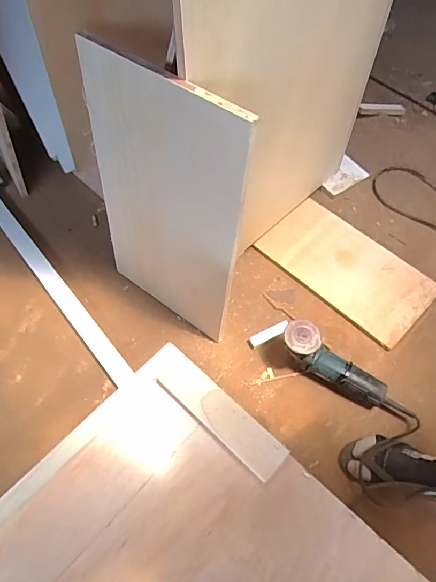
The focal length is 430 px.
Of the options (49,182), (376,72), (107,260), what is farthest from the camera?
(376,72)

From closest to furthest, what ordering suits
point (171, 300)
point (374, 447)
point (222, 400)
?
point (222, 400) < point (374, 447) < point (171, 300)

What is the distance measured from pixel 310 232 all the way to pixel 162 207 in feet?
1.721

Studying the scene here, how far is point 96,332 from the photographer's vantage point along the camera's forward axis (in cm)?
105.5

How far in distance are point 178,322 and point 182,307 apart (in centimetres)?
5.7

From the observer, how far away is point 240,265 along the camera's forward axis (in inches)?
45.85

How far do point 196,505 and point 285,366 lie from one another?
524 millimetres

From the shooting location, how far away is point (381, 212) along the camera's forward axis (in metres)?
1.278

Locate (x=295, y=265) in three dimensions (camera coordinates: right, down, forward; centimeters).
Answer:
(21.5, -7.1, 117.9)

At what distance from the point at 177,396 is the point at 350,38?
938 mm

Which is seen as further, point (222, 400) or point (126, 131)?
point (126, 131)

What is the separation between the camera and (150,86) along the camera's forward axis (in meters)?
0.658

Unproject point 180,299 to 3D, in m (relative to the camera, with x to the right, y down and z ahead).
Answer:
(-0.092, 0.021, 1.034)

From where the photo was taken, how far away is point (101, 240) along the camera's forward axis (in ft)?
3.994

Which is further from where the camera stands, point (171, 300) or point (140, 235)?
point (171, 300)

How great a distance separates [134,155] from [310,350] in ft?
1.786

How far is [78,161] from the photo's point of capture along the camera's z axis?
4.018 ft

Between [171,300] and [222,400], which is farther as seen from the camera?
[171,300]

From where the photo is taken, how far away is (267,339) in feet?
3.428

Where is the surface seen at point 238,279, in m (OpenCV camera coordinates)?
(0.056, -0.030, 1.148)

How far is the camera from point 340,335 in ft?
3.519

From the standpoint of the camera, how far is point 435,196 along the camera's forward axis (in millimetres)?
1327

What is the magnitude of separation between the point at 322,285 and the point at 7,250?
34.29 inches
